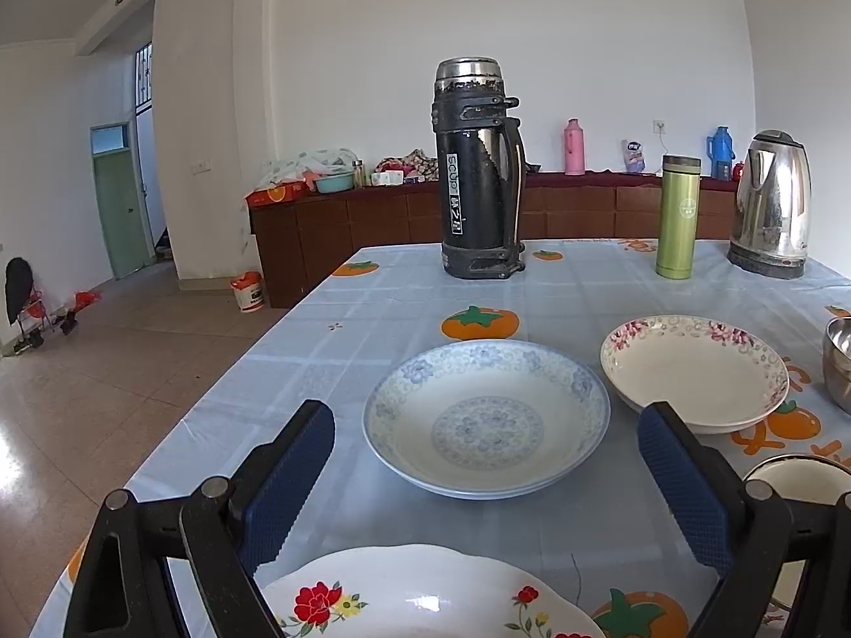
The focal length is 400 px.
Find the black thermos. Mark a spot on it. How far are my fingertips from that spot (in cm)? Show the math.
Where the fingertips would meet: pixel (483, 396), depth ≈ 13.1 cm
Black thermos: pixel (477, 172), depth ≈ 54.3 cm
Forward = object depth - fingertip depth = 54.3 - 13.1 = 41.2 cm
Right of the fingertips ≈ -0.9 cm
Down from the fingertips ≈ -20.6 cm
Total distance = √(forward² + right² + down²) = √(41.2² + (-0.9)² + (-20.6)²) = 46.1 cm
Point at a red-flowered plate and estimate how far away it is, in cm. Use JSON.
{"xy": [416, 616], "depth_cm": 14.1}
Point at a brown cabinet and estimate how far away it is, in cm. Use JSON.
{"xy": [365, 230], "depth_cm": 236.3}
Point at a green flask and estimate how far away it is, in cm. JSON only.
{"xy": [677, 217], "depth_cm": 53.0}
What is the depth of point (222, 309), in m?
2.663
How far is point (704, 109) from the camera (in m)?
2.206
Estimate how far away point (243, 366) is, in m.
0.385
